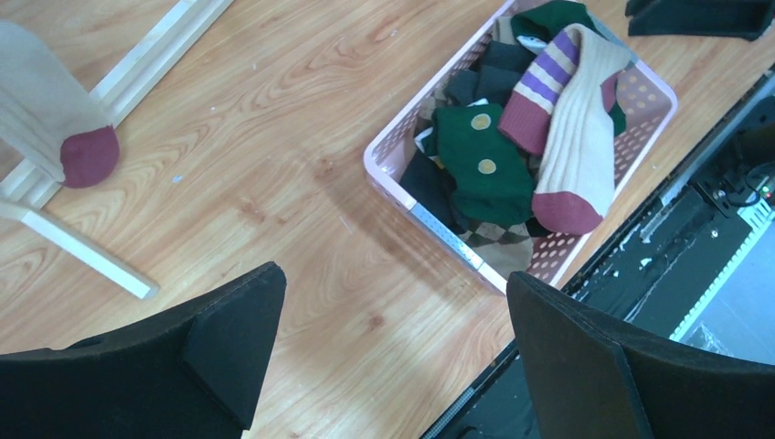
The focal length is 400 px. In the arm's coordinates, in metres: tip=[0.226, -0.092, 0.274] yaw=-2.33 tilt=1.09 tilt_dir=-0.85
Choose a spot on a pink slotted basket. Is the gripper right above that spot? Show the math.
Pink slotted basket: at (647, 98)
Going straight down, the gripper lands at: (354, 293)
Offset right in the image ≈ 0.311 m
Offset up in the image ≈ 0.217 m
Image right, in the arm's axes = (cos(yaw), sin(yaw)) = (cos(-2.33), sin(-2.33)) = (-0.688, -0.725)
Image up, in the arm's axes = (-sin(yaw), cos(yaw)) = (0.725, -0.688)
Move = offset right · image right + offset up · image up = 0.311 · (-0.688, -0.725) + 0.217 · (0.725, -0.688) = (-0.057, -0.375) m
Target = tip + move = (0.226, -0.092) + (-0.057, -0.375) = (0.169, -0.467) m
Distance to move = √((-0.057)² + (-0.375)²) = 0.379 m
Lined up (within 0.02 m)? 0.379 ≥ 0.02, so no
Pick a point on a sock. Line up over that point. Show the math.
Sock: at (574, 189)
Going straight down, the gripper lands at: (354, 293)
Offset right in the image ≈ 0.187 m
Offset up in the image ≈ 0.092 m
Image right, in the arm's axes = (cos(yaw), sin(yaw)) = (cos(-2.33), sin(-2.33)) = (-0.688, -0.725)
Image up, in the arm's axes = (-sin(yaw), cos(yaw)) = (0.725, -0.688)
Move = offset right · image right + offset up · image up = 0.187 · (-0.688, -0.725) + 0.092 · (0.725, -0.688) = (-0.062, -0.199) m
Target = tip + move = (0.226, -0.092) + (-0.062, -0.199) = (0.164, -0.291) m
Distance to move = √((-0.062)² + (-0.199)²) = 0.208 m
Lined up before moving (within 0.02 m)? 0.208 ≥ 0.02, so no
